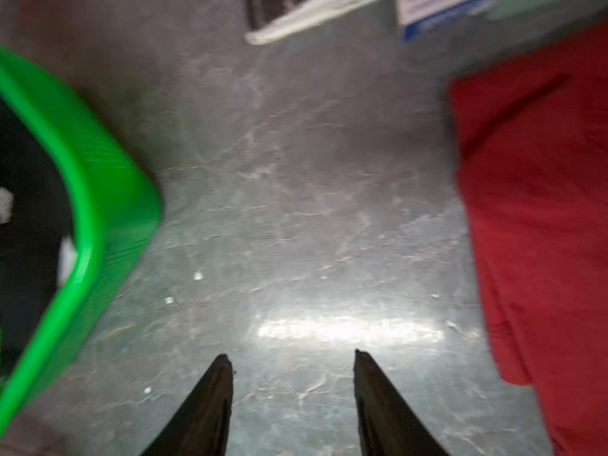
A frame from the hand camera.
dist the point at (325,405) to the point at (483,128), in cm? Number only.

24

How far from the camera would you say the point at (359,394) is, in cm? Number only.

9

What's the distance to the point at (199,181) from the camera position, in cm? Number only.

24

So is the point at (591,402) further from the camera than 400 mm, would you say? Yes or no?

No

